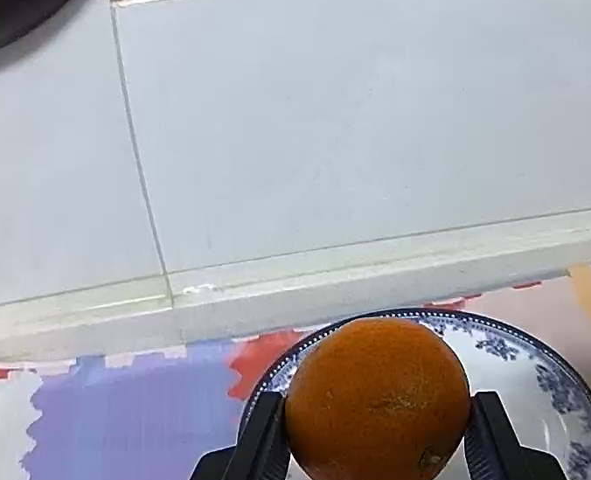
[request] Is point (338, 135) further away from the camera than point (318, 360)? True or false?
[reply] true
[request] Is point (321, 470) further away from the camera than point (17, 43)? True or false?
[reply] false
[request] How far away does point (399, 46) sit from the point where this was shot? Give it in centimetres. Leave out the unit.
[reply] 31.2
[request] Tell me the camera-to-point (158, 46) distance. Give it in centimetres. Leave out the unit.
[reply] 29.2
